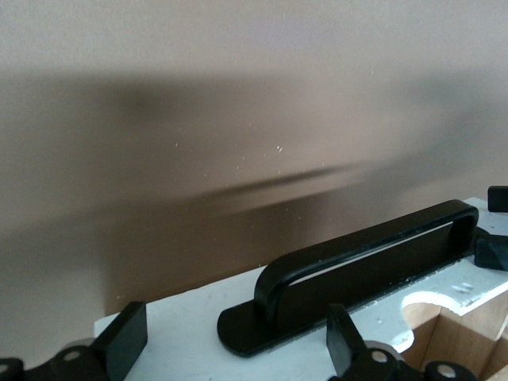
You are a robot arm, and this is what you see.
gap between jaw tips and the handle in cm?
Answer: The gap is 4 cm.
